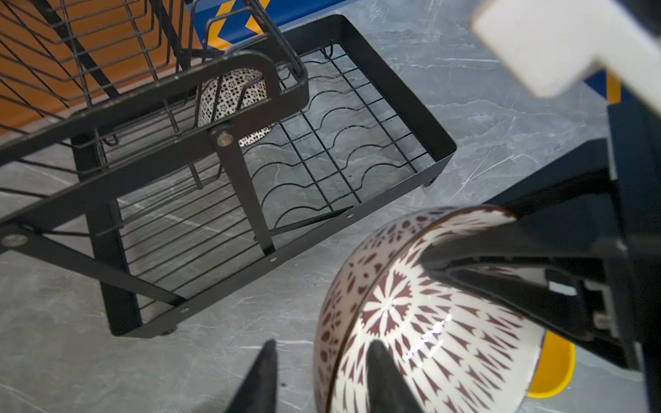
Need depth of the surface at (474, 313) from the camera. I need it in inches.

6.4 inches.

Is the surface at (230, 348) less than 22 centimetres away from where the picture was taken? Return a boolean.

False

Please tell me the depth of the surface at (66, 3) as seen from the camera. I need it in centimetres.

36.4 centimetres.

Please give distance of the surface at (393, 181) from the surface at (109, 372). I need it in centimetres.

38.9 centimetres.

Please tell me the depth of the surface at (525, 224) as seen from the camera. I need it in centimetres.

11.6 centimetres.

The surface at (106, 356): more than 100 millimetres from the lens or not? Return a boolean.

True

